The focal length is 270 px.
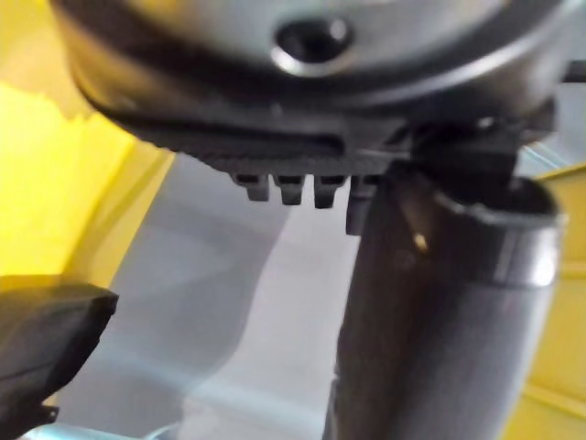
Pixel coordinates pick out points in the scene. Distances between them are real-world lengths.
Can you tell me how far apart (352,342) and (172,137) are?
57mm

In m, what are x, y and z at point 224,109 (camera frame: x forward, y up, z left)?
(0.047, 0.022, 0.014)

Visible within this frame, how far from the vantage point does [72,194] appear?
26.3 centimetres

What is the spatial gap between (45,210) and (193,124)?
272 mm

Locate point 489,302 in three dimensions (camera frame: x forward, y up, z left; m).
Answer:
(0.042, -0.010, -0.028)

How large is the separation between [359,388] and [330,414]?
1.04 inches

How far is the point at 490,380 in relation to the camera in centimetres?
4.5

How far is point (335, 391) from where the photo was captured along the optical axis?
72mm

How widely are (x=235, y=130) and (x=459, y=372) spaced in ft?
0.188

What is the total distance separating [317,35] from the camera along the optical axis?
1.59 inches

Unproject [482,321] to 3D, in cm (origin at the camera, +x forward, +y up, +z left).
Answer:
(4.3, -1.3, -2.8)

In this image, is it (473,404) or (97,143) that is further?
(97,143)

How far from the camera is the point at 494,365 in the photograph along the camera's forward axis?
44 mm

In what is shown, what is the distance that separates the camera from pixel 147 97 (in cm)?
4.6

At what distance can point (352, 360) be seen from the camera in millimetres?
62

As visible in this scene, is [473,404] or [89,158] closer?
[473,404]

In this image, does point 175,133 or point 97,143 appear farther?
point 97,143

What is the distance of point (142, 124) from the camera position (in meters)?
0.050

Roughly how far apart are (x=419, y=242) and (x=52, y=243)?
1.110 feet

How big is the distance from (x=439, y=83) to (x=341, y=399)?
0.069m

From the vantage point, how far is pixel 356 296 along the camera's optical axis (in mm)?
62
